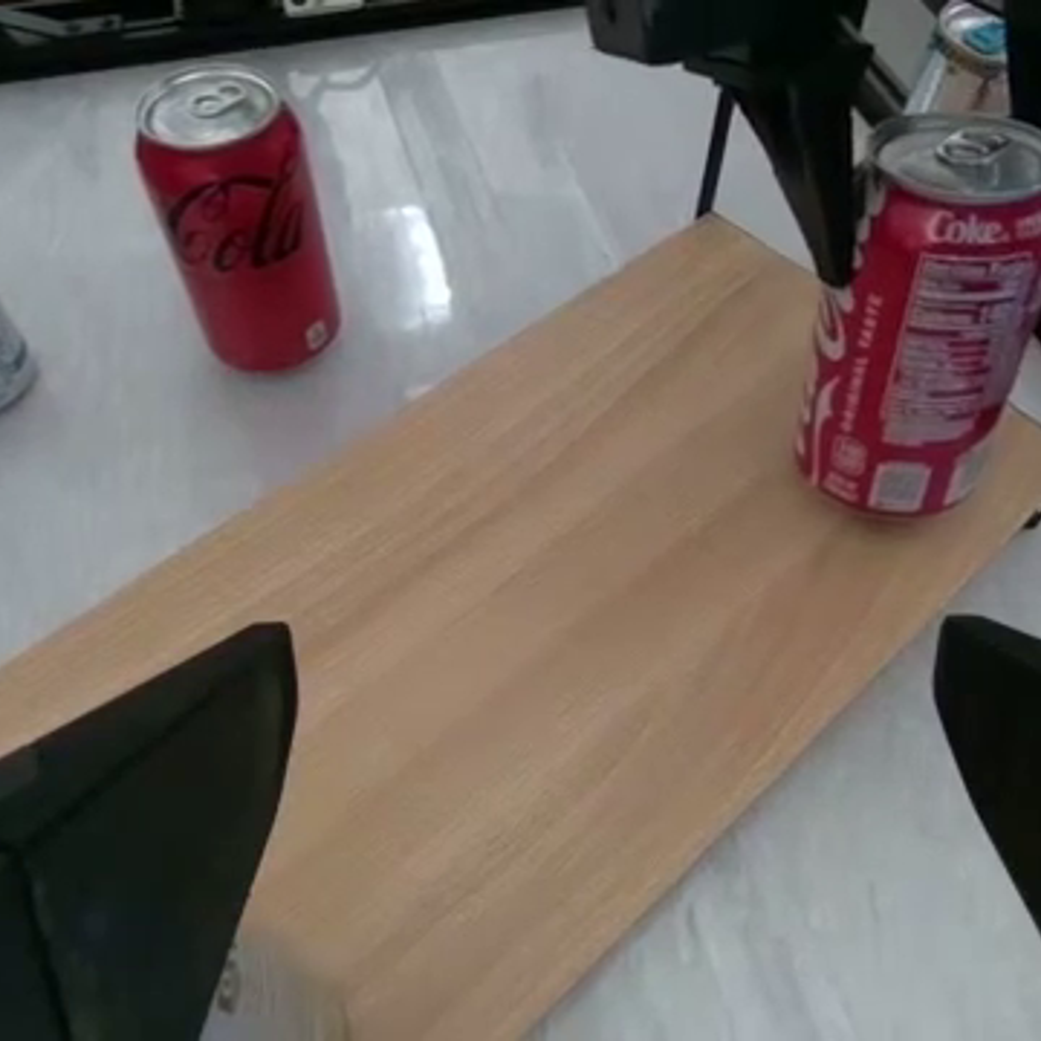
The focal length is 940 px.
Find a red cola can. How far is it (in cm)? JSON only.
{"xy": [958, 192], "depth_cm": 26.0}
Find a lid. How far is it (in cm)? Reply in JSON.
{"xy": [215, 102], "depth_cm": 36.0}
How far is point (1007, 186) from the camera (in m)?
0.261
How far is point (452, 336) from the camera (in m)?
0.467
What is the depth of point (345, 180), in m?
0.543
